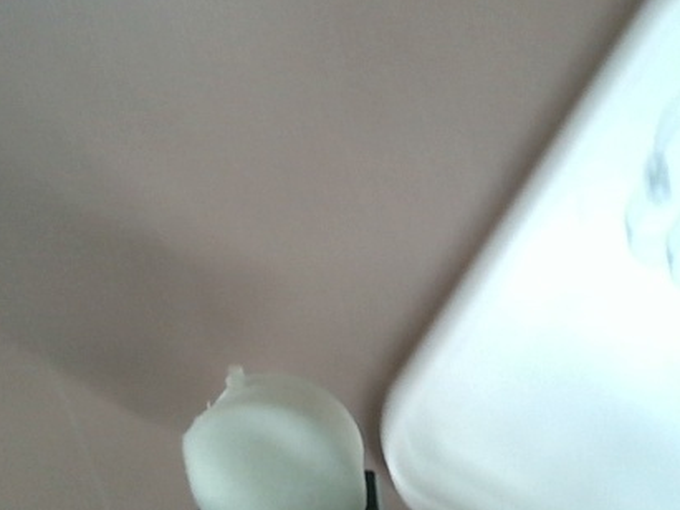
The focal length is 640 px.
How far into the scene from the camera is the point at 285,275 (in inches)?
8.89

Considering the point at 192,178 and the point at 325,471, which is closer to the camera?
the point at 325,471

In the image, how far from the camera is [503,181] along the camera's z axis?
0.225 m

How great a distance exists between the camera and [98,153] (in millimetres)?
214

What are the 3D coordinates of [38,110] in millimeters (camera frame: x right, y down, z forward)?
(-98, -47, 210)

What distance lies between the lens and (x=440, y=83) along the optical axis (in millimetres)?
218

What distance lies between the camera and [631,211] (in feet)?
0.742

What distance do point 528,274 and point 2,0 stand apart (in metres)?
0.195

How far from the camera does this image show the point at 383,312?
0.231 meters

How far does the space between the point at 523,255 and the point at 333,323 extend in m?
0.071

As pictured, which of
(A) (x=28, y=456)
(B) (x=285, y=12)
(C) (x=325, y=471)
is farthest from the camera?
(A) (x=28, y=456)

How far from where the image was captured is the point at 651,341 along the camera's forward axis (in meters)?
0.235

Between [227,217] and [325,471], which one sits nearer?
[325,471]

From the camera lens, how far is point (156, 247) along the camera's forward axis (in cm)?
22.1

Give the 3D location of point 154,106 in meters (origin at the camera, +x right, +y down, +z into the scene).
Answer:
(-0.061, -0.049, 0.213)

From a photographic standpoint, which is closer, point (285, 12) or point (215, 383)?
point (285, 12)

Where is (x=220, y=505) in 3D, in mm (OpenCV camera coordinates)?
(-25, 52, 131)

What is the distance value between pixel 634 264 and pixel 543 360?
4.7 cm

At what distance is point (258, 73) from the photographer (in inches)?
8.40

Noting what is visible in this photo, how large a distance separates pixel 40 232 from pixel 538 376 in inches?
7.23

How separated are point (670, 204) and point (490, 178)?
0.065m

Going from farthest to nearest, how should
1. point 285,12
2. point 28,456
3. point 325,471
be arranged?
1. point 28,456
2. point 285,12
3. point 325,471

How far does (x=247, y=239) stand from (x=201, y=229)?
0.64 inches
